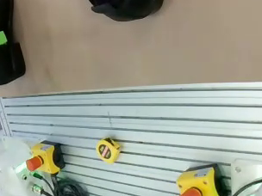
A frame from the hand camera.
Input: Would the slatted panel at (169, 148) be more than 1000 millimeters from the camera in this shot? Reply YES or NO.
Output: NO.
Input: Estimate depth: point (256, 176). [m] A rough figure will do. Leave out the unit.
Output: 0.55
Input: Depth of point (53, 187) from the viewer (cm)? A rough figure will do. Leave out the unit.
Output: 93
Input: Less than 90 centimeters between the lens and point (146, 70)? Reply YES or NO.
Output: YES.
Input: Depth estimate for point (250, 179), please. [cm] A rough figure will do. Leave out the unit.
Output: 56
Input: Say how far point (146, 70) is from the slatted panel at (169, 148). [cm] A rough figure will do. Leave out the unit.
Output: 25
